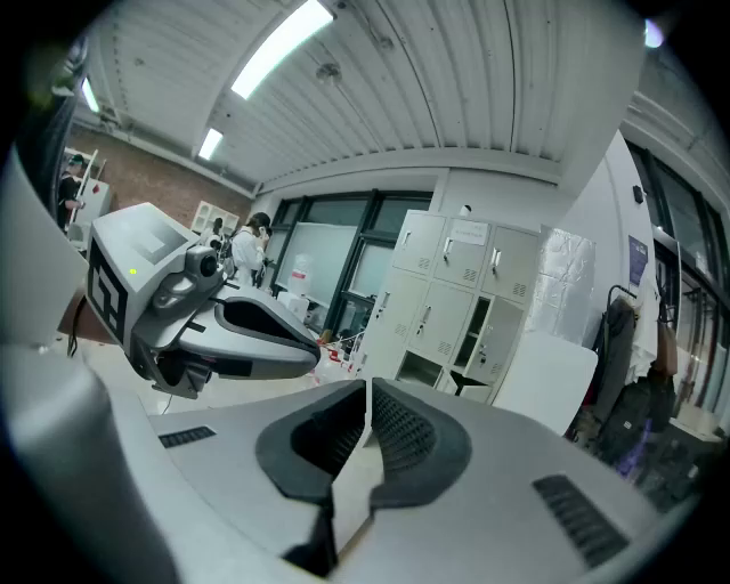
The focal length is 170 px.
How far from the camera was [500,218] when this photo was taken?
1.267 meters

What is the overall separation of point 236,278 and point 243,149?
290.7cm

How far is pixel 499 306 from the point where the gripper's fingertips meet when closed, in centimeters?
91.3

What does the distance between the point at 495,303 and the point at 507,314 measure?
118 millimetres

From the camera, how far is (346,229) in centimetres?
254.0

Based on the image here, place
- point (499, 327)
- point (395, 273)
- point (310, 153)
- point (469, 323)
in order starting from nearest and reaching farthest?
point (499, 327) → point (469, 323) → point (395, 273) → point (310, 153)

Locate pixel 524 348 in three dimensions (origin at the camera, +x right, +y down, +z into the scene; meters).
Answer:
(0.819, 0.291, 0.698)

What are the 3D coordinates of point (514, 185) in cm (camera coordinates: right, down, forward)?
(143.9, -105.1, 121.5)

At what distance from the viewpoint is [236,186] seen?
10.954ft

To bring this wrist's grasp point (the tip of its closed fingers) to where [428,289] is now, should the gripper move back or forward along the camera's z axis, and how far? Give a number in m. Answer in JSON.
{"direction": "forward", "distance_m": 0.956}

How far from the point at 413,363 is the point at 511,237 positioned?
1210mm

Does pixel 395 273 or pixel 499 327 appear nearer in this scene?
pixel 499 327

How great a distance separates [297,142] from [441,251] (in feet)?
8.949

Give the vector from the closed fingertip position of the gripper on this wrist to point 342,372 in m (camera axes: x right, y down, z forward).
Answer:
(-0.216, 0.663, 1.358)

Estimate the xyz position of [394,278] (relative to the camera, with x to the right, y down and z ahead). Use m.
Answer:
(0.185, -0.097, 1.191)

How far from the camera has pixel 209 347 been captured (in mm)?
90

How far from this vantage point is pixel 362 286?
88.66 inches

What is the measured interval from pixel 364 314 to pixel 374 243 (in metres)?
0.955

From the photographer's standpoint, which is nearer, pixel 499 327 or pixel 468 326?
pixel 499 327

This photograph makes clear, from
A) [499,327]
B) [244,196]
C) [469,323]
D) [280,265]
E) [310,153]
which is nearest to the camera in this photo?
[499,327]

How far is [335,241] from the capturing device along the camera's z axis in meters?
2.598

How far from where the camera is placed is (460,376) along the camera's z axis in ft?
3.042

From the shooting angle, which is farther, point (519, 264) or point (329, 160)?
point (329, 160)

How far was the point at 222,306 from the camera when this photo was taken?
0.401ft

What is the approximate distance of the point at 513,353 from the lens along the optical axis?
0.760m

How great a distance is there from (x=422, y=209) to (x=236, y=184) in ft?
14.930

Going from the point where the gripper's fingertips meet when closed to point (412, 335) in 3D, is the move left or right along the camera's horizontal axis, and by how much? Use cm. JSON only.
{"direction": "right", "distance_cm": 29.3}
